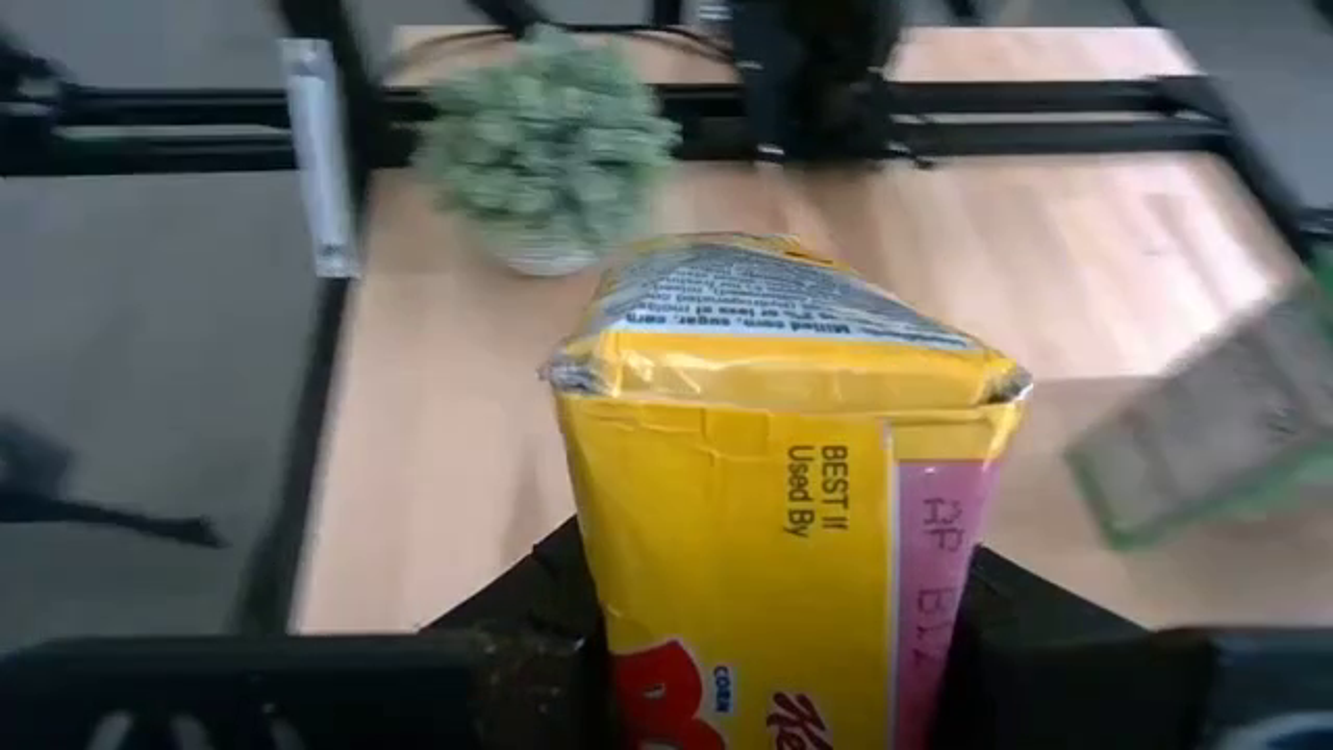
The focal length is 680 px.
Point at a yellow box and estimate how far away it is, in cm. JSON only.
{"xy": [782, 490], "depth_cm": 5.9}
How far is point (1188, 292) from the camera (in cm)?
50.7
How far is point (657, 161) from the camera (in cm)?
41.3
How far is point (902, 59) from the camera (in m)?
0.633
